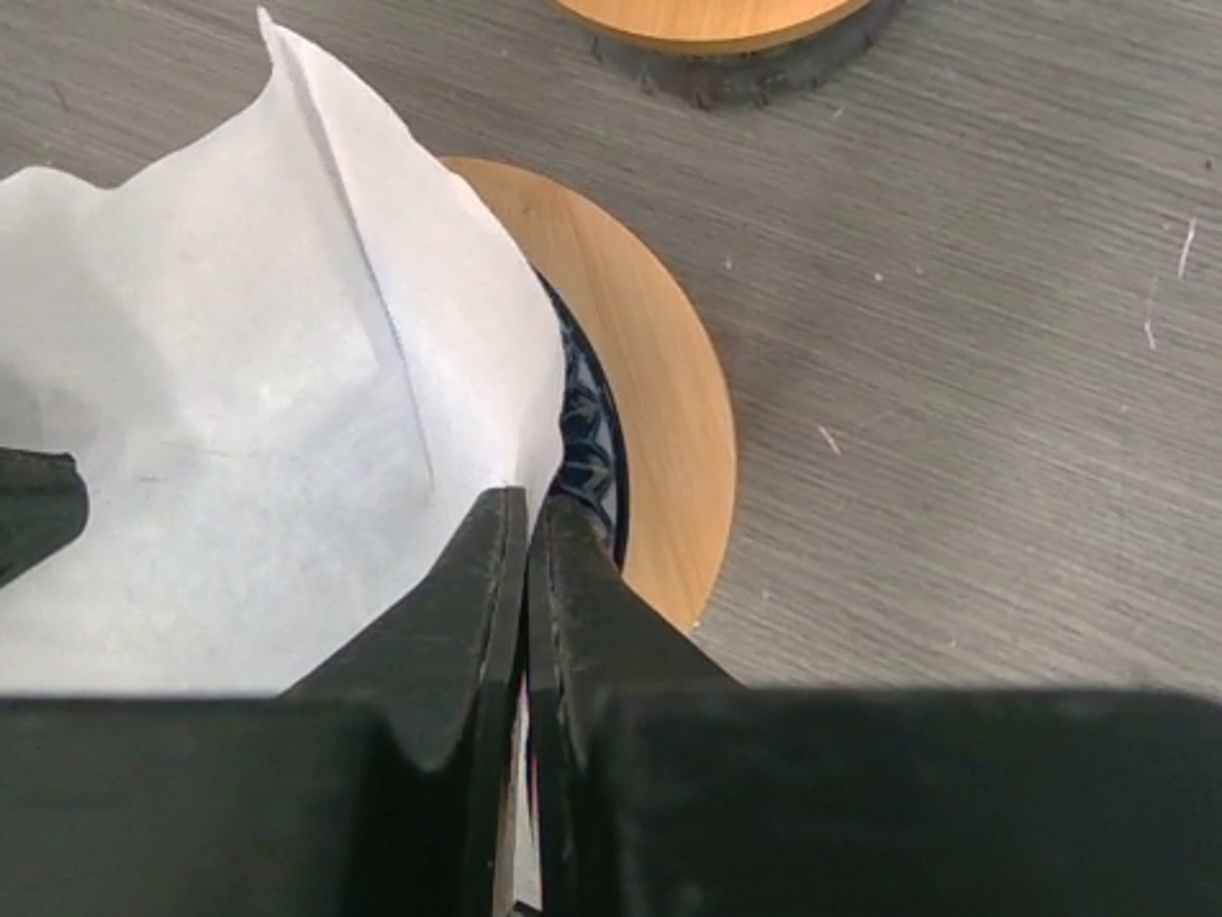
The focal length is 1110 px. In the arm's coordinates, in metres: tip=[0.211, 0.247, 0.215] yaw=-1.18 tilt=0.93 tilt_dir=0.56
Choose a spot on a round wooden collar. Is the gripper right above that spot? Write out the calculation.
Round wooden collar: pixel (594, 260)
Spot straight below the gripper: (680, 466)
Gap right in the picture ≈ 0.000 m
Gap up in the picture ≈ 0.043 m
Picture right, in the arm's axes = (cos(yaw), sin(yaw)) = (cos(-1.18), sin(-1.18)) = (0.381, -0.925)
Picture up, in the arm's axes = (-sin(yaw), cos(yaw)) = (0.925, 0.381)
Move = gap right × picture right + gap up × picture up = 0.000 × (0.381, -0.925) + 0.043 × (0.925, 0.381) = (0.040, 0.016) m
New position = tip + move = (0.211, 0.247) + (0.040, 0.016) = (0.251, 0.263) m
Distance to move = √(0.040² + 0.016²) = 0.043 m
Lined up (within 0.02 m)? 0.043 ≥ 0.02, so no
